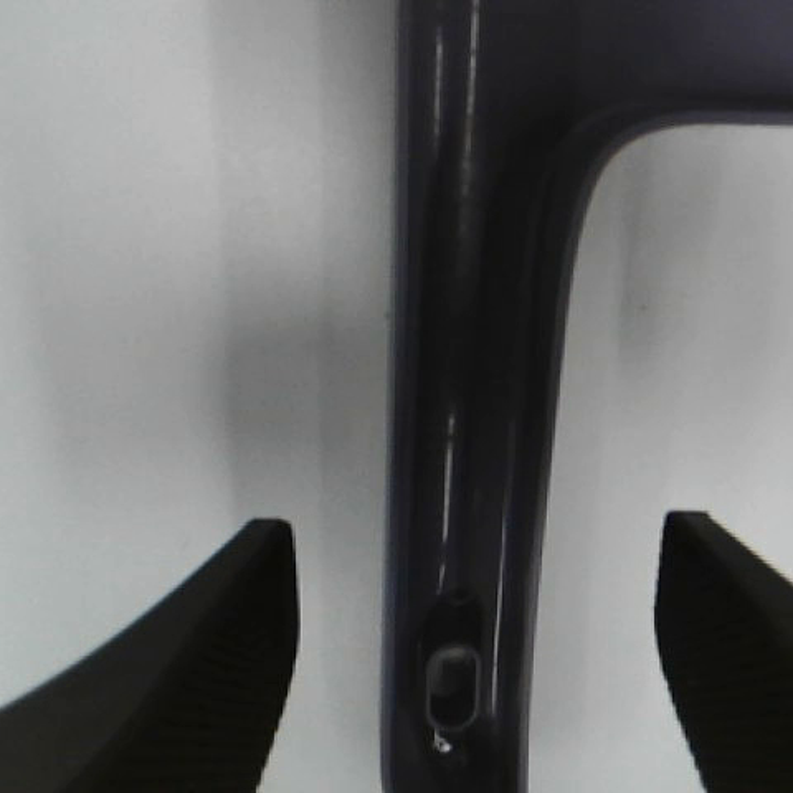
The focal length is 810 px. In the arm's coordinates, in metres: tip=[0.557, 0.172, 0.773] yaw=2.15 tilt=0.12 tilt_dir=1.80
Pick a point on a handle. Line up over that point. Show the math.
Handle: at (466, 412)
Spot straight below the gripper: (443, 426)
Gap right in the image: about 0.005 m
Gap up in the image: about 0.003 m
Image right, in the arm's axes = (cos(yaw), sin(yaw)) = (cos(2.15), sin(2.15)) = (-0.547, 0.837)
Image up, in the arm's axes = (-sin(yaw), cos(yaw)) = (-0.837, -0.547)
Move = gap right * image right + gap up * image up = 0.005 * (-0.547, 0.837) + 0.003 * (-0.837, -0.547) = (-0.005, 0.003) m
Target = tip + move = (0.557, 0.172) + (-0.005, 0.003) = (0.552, 0.175) m
Distance to move = sqrt((-0.005)^2 + 0.003^2) = 0.006 m
Lined up to begin with (within 0.02 m)? 0.006 < 0.02, so yes
